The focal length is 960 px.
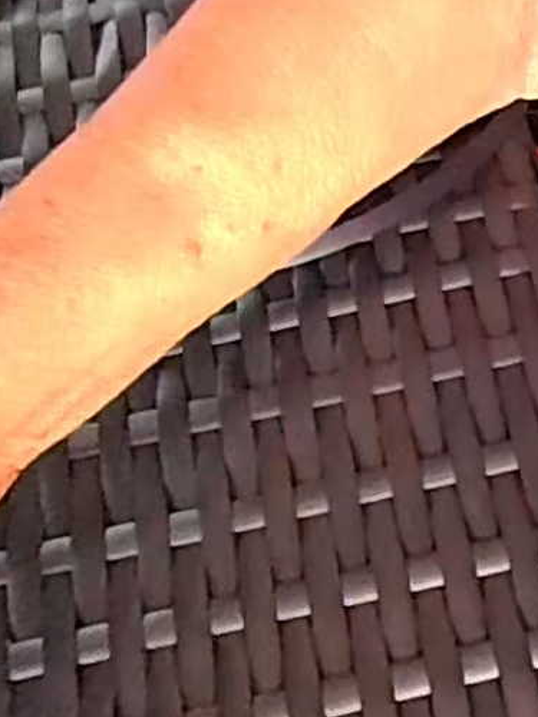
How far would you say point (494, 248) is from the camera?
28.6 cm

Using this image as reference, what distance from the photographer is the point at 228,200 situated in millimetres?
224

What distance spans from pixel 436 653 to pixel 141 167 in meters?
0.14

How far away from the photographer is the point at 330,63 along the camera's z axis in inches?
8.92

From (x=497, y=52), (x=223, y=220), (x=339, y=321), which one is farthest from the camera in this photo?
(x=339, y=321)

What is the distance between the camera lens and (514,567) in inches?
9.87

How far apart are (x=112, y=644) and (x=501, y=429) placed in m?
0.12

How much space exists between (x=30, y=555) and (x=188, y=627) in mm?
50

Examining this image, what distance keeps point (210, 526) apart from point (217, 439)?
2.5 cm

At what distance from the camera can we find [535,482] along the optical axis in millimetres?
258

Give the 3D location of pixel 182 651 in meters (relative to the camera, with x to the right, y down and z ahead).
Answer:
(-0.021, 0.076, 0.262)

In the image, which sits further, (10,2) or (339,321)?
(10,2)

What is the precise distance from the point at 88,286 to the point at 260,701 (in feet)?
0.38

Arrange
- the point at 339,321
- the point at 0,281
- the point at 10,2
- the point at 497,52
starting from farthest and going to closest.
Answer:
the point at 10,2, the point at 339,321, the point at 497,52, the point at 0,281

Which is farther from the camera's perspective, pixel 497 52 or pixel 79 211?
pixel 497 52

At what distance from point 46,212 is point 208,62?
5.1 cm

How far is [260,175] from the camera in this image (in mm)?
227

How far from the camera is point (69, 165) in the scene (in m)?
0.21

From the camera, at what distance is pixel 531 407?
266 millimetres

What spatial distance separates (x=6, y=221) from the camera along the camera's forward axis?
207mm

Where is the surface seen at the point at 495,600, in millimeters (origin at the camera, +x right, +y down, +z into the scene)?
(59, 62, 249)

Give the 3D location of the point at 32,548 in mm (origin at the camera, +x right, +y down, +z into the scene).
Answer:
(-64, 52, 282)

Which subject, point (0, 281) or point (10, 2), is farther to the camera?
point (10, 2)
